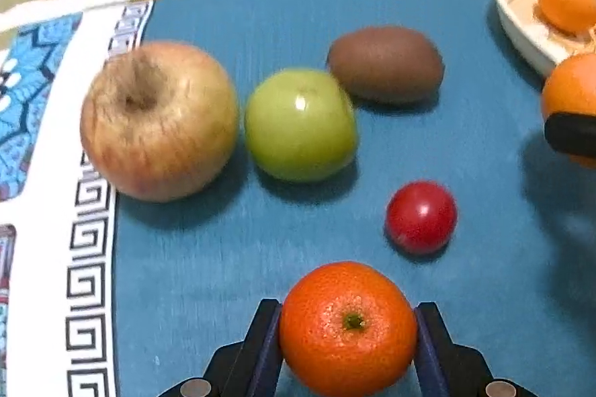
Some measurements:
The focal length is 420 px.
the green apple at pixel (x=298, y=115) camera depth (m): 0.16
grip width for the red tomato at pixel (x=420, y=215) (m): 0.03
width (the green apple at pixel (x=298, y=115)) (m): 0.05
distance the red tomato at pixel (x=420, y=215) to the green apple at pixel (x=298, y=115) (m): 0.07
